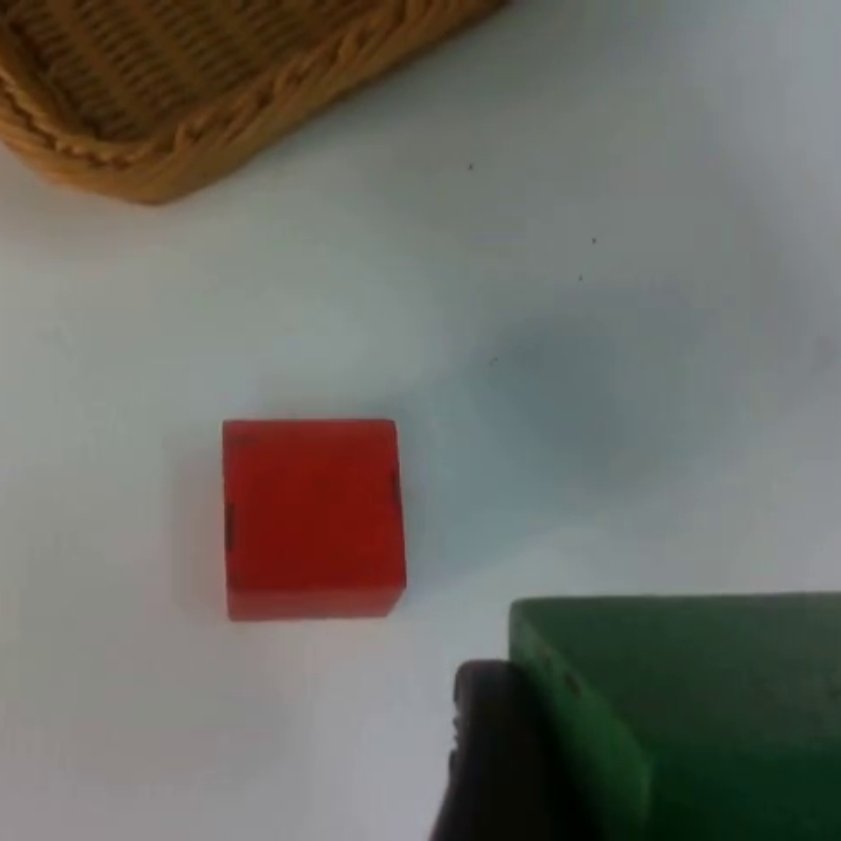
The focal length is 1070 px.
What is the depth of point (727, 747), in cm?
7.6
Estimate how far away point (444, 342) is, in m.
0.366
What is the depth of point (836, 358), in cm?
37.6
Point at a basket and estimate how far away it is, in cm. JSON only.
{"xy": [137, 100], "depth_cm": 37.0}
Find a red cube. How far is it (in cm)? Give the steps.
Location: (312, 486)
Edge pixels: (311, 420), (317, 615)
Apparent size = √((317 - 311)² + (615 - 420)²) = 195 px
Actual size ≈ 5.6 cm
Depth = focal length · actual size / apparent size = 1070 · 5.6 / 195 = 30.7 cm
